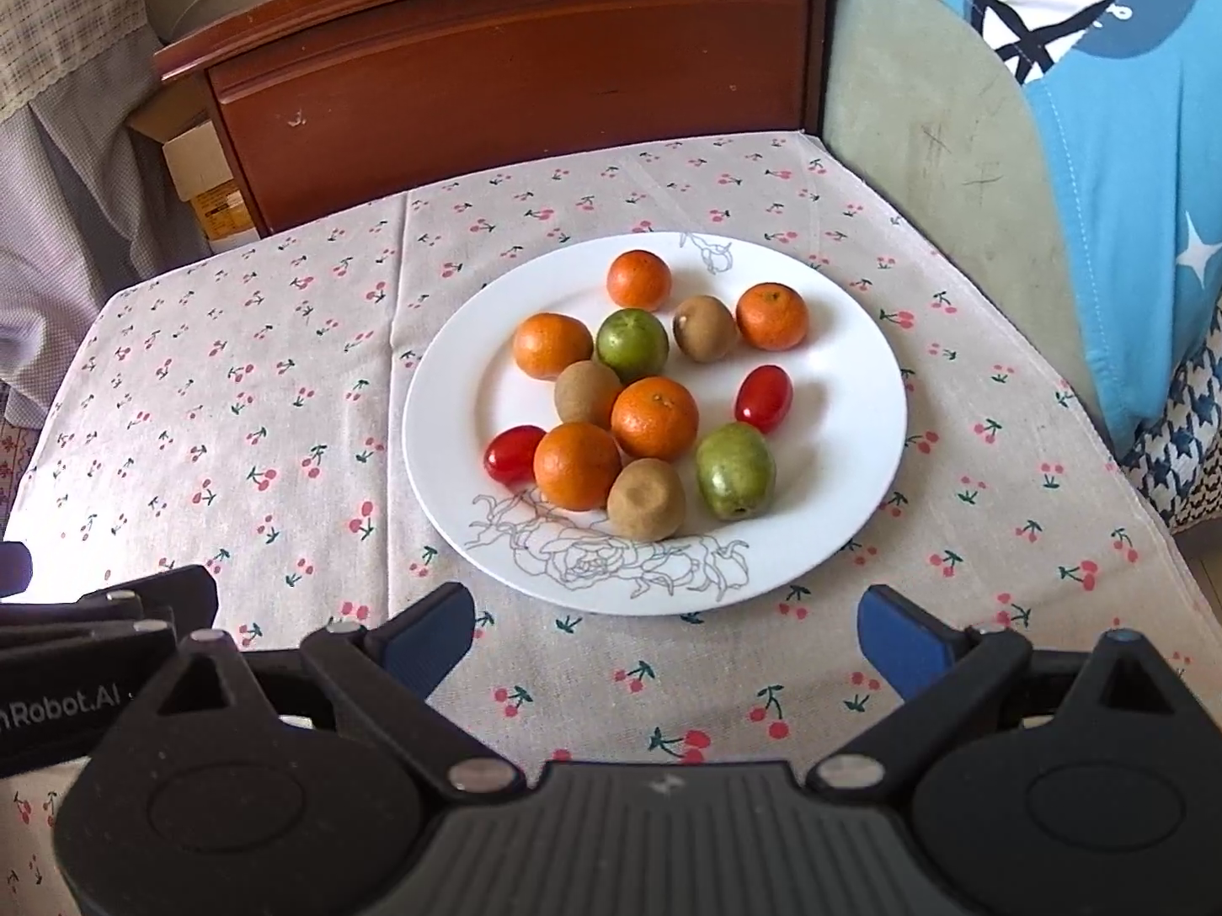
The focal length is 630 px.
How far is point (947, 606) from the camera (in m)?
0.20
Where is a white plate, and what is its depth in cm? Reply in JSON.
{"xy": [840, 441], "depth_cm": 23.3}
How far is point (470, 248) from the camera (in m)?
0.34
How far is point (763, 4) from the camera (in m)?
0.35
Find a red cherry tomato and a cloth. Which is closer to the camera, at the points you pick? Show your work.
Red cherry tomato: pixel (765, 396), depth ≈ 23.3 cm
Cloth: pixel (226, 422), depth ≈ 26.6 cm
Comparison: 23.3 < 26.6
Closer to the camera: red cherry tomato
